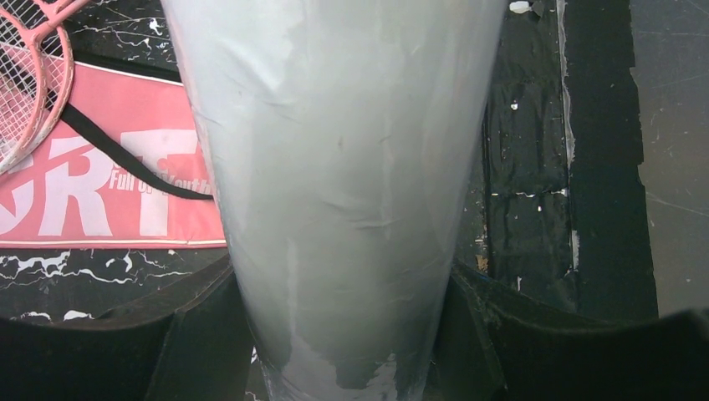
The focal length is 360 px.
Where should a highlight box go to cover the racket at pixel <35, 48>, left or right?
left
Someone sharing the camera's viewpoint is told to glance toward the racket at pixel <35, 48>. With 12 o'clock straight ahead, should they glance nearer 9 o'clock or 3 o'clock?
9 o'clock
With pixel columns counted from the left edge, is the centre column minus the pink bag at pixel <77, 204>'s column negative or positive?
positive
